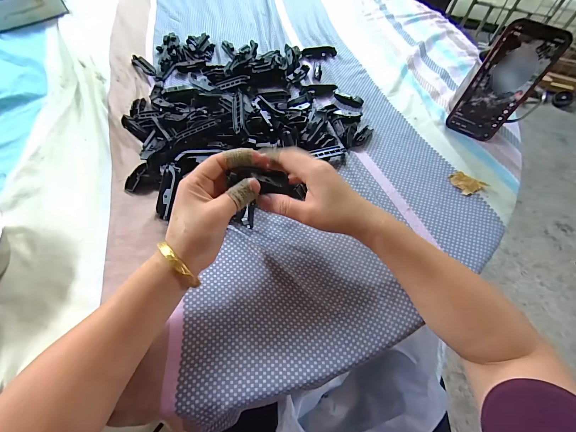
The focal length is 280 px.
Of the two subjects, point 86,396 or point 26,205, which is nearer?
point 86,396

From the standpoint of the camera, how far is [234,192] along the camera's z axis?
25.7 centimetres

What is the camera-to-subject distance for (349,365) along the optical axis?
0.280 metres

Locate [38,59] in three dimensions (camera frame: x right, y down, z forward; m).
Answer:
(-0.467, -0.294, 0.518)

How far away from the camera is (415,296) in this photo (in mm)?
290

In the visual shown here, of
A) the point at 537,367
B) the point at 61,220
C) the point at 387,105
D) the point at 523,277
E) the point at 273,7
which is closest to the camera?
the point at 537,367

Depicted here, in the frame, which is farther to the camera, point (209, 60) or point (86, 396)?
point (209, 60)

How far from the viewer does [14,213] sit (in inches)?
13.66

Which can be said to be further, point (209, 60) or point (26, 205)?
point (209, 60)

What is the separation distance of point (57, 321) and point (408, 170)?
0.481 metres

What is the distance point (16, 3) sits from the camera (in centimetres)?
56.1

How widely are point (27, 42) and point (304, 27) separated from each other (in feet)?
1.881

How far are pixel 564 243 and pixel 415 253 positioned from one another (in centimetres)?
159.4

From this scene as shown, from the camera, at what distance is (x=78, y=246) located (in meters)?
0.329

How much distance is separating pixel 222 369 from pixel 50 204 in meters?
0.309

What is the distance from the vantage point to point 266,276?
1.059ft

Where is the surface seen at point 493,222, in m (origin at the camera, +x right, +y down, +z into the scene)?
(0.280, 0.008, 0.377)

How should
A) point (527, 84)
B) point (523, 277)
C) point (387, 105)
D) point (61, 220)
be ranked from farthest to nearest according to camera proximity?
point (523, 277) → point (387, 105) → point (527, 84) → point (61, 220)

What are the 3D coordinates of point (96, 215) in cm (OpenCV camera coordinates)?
(-24.1, 0.0, 34.8)

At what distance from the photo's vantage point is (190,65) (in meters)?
0.520

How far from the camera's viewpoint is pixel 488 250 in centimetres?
35.8

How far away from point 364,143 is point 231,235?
0.261 m

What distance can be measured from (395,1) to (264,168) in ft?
2.454
